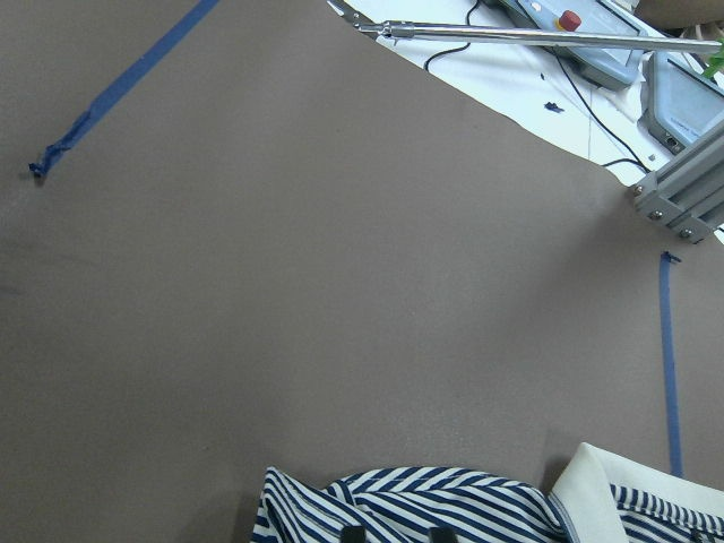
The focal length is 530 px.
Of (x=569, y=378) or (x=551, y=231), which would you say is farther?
(x=551, y=231)

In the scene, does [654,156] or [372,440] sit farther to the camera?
[654,156]

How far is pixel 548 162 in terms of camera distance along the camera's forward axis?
43.3cm

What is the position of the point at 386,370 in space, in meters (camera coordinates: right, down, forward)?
(0.013, 0.051, 0.278)

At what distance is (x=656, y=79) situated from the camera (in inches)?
31.39

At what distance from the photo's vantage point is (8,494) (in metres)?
0.191

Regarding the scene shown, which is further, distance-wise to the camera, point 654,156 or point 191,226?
point 654,156

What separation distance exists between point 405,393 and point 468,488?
55mm

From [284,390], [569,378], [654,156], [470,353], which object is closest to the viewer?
[284,390]

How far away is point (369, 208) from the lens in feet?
1.087

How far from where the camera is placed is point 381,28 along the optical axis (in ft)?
1.914

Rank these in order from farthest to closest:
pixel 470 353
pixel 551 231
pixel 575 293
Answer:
pixel 551 231
pixel 575 293
pixel 470 353

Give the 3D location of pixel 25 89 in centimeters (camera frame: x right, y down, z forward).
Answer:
(-17.9, -9.8, 27.8)

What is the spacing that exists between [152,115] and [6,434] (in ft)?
0.603

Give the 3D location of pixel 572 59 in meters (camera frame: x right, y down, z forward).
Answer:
(0.303, -0.311, 0.758)

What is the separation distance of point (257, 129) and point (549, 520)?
0.275 m

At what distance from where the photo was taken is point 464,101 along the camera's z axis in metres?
0.431

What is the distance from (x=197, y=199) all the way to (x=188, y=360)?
0.302ft

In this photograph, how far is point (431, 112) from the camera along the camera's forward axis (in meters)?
0.407

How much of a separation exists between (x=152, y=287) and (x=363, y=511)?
0.464 feet

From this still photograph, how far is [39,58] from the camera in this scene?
11.47 inches

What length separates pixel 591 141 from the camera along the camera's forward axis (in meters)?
0.683

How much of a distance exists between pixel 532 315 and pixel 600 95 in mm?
554
